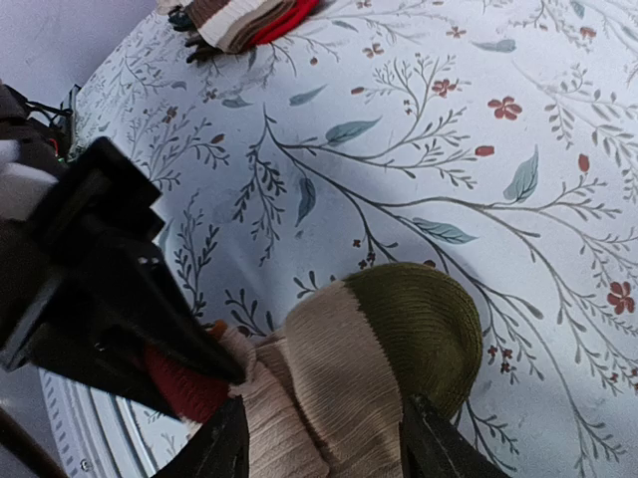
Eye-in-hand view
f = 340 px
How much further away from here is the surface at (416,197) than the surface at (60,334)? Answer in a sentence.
Depth difference is 62 mm.
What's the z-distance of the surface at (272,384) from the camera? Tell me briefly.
124 mm, roughly.
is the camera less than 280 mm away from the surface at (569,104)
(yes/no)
yes
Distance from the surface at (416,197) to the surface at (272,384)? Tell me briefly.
Looks like 101 mm.
